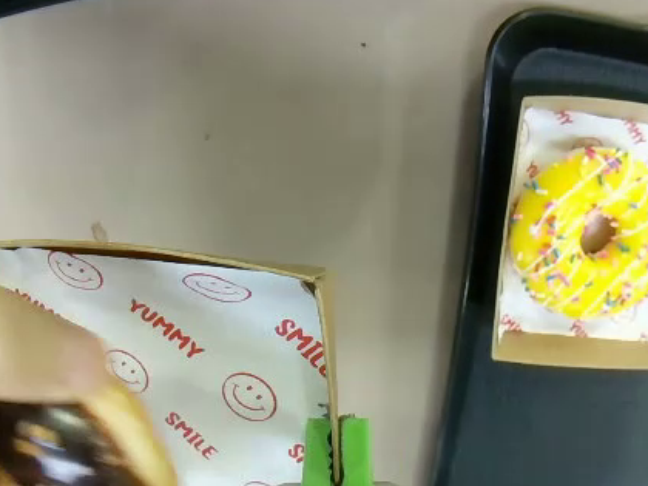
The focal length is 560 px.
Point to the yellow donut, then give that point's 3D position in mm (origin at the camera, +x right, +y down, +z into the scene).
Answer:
(591,235), at (137, -6, 265)

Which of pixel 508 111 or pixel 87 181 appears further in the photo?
pixel 87 181

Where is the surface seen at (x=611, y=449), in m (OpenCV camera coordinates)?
(0.209, 0.145, 0.348)

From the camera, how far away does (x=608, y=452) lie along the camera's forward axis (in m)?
0.349

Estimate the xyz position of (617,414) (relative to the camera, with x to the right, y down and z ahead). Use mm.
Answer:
(204, 114, 337)

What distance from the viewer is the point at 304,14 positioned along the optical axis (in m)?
0.280

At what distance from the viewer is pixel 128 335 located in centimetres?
15.8

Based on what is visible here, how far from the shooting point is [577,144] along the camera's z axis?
0.267 metres

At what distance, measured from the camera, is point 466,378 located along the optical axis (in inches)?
13.32

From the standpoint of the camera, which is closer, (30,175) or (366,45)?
(366,45)

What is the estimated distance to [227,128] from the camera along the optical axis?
1.005 ft

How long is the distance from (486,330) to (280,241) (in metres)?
0.135

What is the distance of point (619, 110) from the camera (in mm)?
260

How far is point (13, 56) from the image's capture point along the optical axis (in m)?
0.301

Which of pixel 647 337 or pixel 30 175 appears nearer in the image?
pixel 647 337

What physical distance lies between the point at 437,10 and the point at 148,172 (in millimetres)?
186

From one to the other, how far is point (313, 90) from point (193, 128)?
0.235ft

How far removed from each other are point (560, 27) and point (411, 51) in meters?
0.079

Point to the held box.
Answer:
[189,320]
